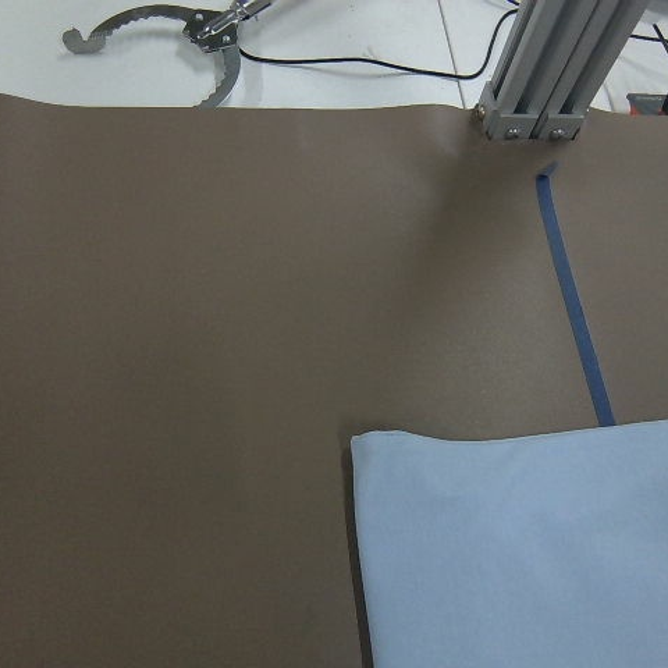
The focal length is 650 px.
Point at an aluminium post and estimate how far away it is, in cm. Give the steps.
Position in the image: (550, 68)
Edges: (509, 39), (600, 85)
Size in the image = √((600 − 509)² + (85 − 39)²) = 102 px
Actual size ≈ 6.6 cm
Depth = focal length × actual size ÷ size in the image = 650 × 6.6 ÷ 102 = 42.1 cm
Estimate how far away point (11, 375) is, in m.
0.331
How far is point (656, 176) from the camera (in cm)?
45.4
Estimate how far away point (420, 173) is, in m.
0.426
